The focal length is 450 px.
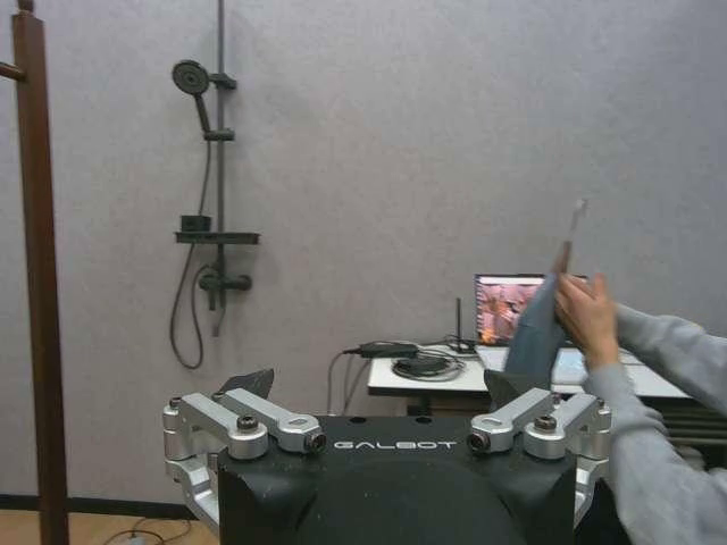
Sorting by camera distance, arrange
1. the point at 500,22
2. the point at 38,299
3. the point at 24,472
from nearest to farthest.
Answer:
the point at 38,299 → the point at 500,22 → the point at 24,472

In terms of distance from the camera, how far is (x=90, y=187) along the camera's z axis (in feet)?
5.59

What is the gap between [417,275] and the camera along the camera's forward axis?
1.62 meters

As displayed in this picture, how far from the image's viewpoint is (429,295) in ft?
5.32

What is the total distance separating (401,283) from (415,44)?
84.6 centimetres

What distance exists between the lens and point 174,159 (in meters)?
1.67

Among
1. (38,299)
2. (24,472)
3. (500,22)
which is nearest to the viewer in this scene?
(38,299)

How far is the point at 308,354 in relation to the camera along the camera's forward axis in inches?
65.97

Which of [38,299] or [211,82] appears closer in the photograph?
[38,299]

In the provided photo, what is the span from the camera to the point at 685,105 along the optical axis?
150.2cm

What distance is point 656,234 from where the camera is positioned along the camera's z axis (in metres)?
1.54

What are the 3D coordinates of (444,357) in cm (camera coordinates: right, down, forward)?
(24.8, 23.9, 130.5)

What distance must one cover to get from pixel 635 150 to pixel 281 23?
1326 mm

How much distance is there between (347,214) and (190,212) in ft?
1.95

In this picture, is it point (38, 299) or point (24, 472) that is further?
point (24, 472)

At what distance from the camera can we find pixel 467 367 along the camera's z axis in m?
1.27

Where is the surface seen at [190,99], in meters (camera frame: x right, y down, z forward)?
(-0.631, -0.657, 1.648)

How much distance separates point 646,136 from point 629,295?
0.55m

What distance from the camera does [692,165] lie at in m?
1.51

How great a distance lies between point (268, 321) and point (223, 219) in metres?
0.41

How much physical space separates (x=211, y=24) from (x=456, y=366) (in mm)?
1479

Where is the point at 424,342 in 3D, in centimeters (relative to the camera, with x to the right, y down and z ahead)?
(23.5, 24.4, 163.1)
